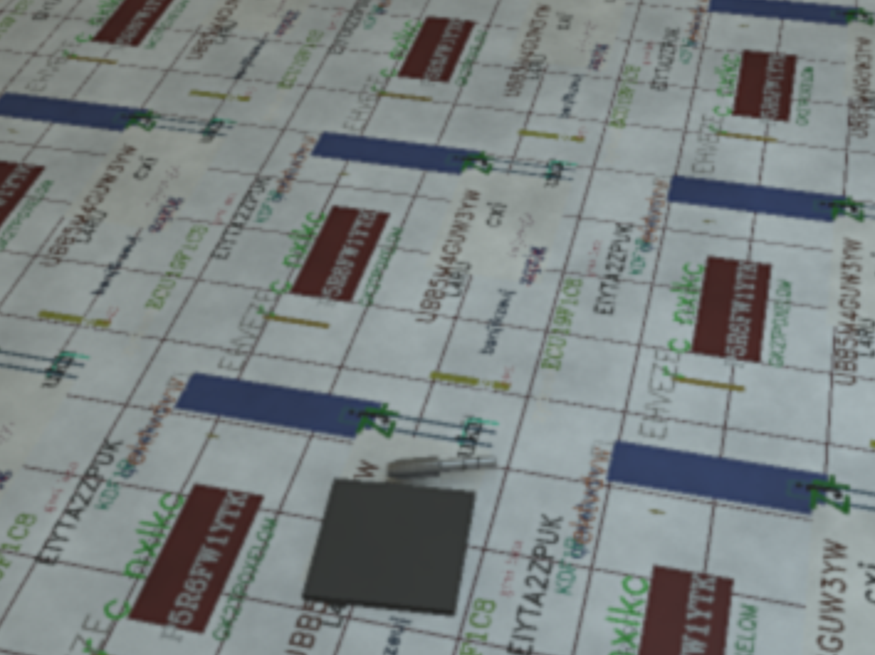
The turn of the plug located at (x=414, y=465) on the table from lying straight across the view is 4°.
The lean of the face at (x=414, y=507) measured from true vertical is 90°.
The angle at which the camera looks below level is 43°.
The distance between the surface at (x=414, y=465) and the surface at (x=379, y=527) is 40 mm.
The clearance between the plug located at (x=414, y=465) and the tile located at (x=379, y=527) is 4 mm.
